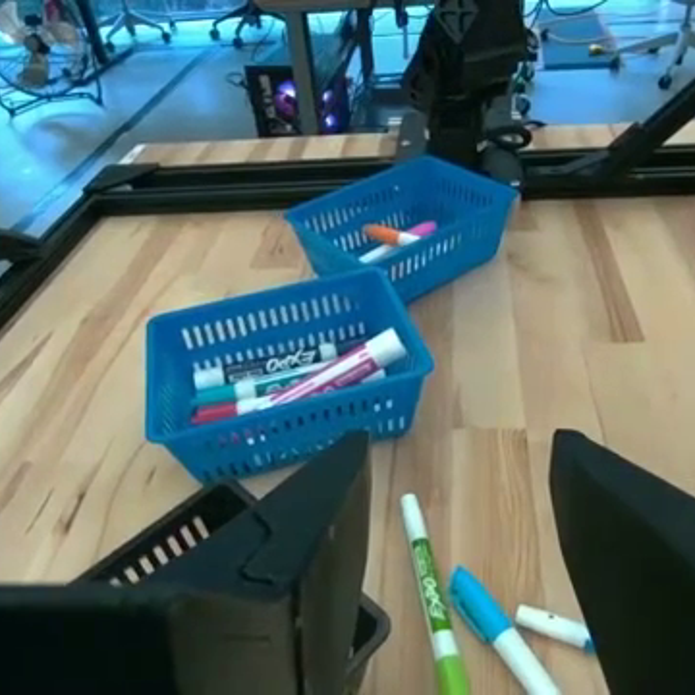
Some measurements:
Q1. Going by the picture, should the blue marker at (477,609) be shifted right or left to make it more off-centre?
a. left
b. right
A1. b

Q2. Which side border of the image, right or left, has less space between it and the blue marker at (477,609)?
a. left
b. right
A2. b

